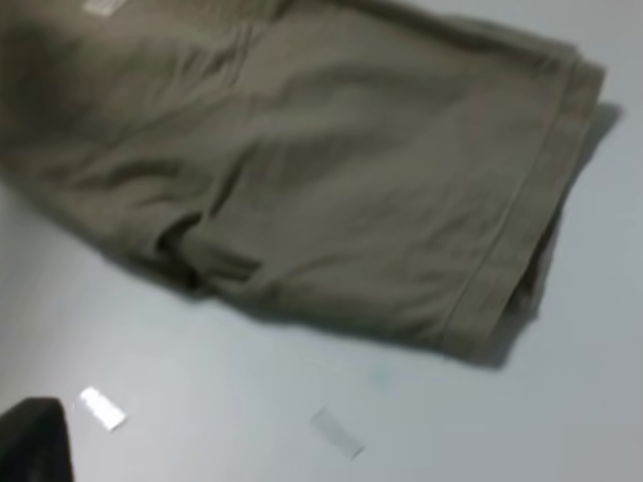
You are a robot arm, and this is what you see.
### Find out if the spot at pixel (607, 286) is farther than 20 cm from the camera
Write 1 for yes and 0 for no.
1

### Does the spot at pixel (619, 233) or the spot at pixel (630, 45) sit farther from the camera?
The spot at pixel (630, 45).

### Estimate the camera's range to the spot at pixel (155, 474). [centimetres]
40.2 cm.

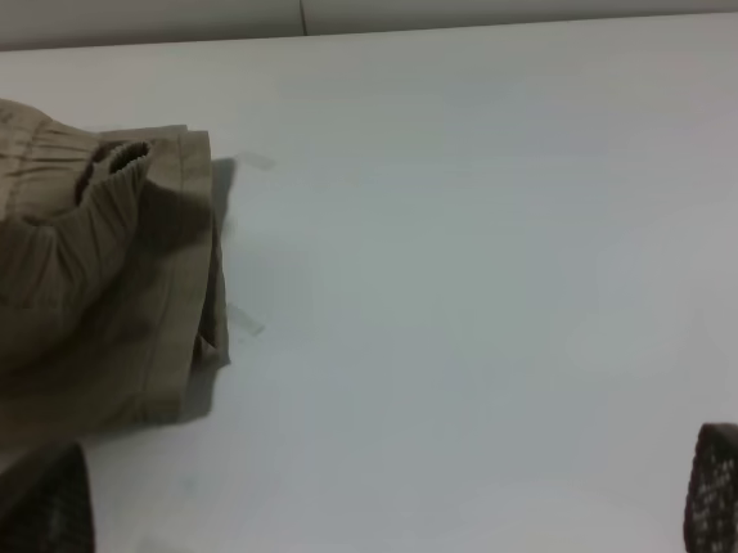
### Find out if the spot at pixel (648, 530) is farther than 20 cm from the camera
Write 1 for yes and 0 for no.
1

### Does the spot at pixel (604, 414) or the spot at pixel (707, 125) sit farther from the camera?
The spot at pixel (707, 125).

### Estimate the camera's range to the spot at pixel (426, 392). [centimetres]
41.0 cm.

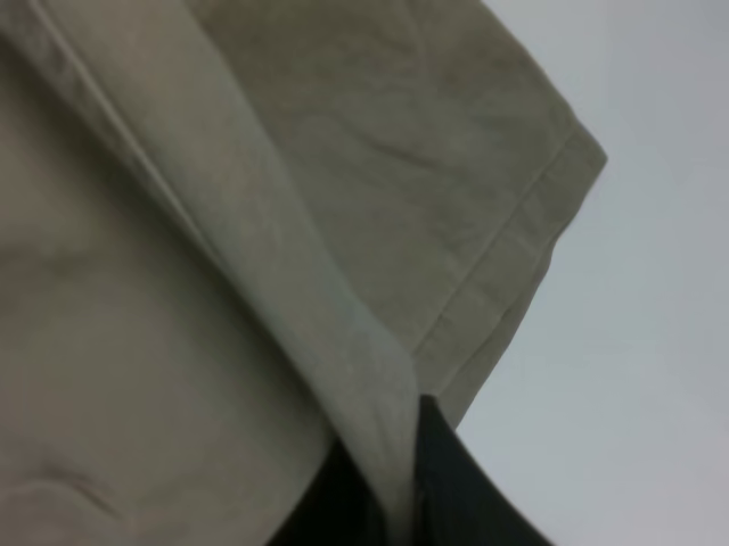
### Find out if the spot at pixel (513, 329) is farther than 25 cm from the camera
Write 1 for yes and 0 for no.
1

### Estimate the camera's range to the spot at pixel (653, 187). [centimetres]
34.5 cm.

